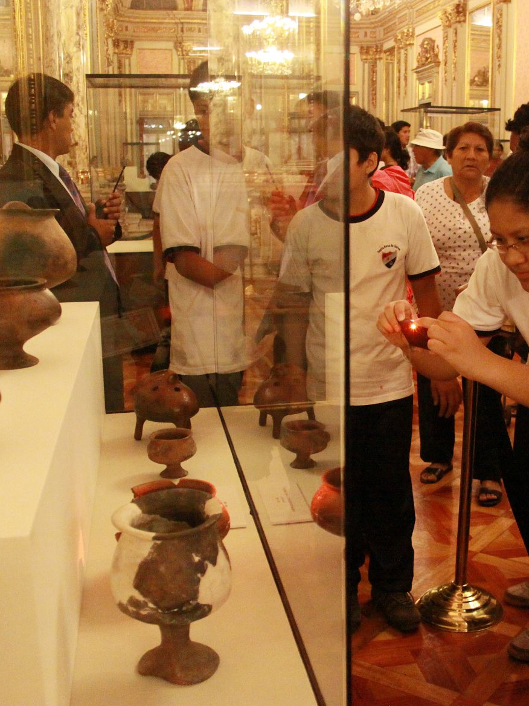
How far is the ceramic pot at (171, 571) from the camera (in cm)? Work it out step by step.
Edges: (172, 482), (172, 682)
Actual size: about 33.5 cm
Size in pixels = 682 - 482 = 200 px
Focal length: about 830 px
Depth = focal length * actual size / size in pixels = 830 * 33.5 / 200 = 139.0 cm
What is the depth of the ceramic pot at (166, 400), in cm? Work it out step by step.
Edges: (168, 369), (137, 440)
Actual size: about 24.6 cm
Size in pixels = sqrt((168 - 137)^2 + (440 - 369)^2) = 77 px
Depth = focal length * actual size / size in pixels = 830 * 24.6 / 77 = 265.2 cm
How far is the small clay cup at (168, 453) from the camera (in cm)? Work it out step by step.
Edges: (171, 427), (171, 478)
Actual size: about 14.7 cm
Size in pixels = 478 - 427 = 51 px
Depth = focal length * actual size / size in pixels = 830 * 14.7 / 51 = 239.2 cm
